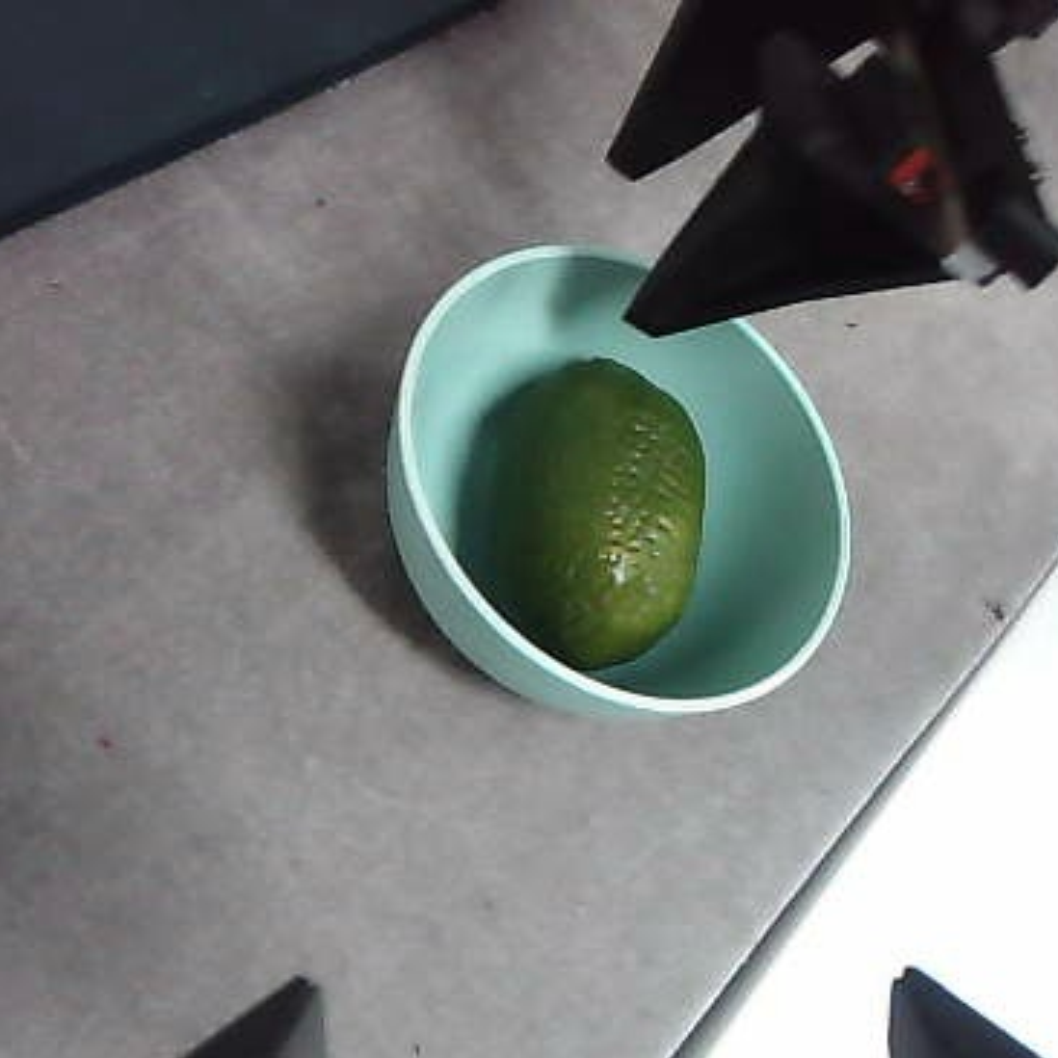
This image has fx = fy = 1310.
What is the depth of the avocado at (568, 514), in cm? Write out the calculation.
Real size ≈ 5.2 cm
Edges: (492, 514), (700, 514)
Size in pixels = 700 - 492 = 208 px
Depth = focal length · real size / size in pixels = 1310 · 5.2 / 208 = 32.8 cm
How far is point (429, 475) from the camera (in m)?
0.340
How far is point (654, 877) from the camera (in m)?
0.345
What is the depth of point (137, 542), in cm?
30.7
